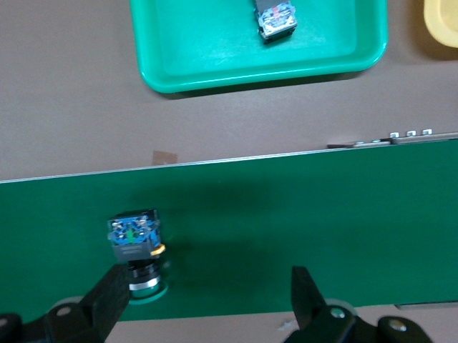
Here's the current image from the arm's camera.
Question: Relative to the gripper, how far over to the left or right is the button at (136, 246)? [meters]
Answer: For the button at (136, 246): 0.067 meters left.

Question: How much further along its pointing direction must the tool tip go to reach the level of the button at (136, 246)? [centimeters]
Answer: It's 6.5 centimeters.

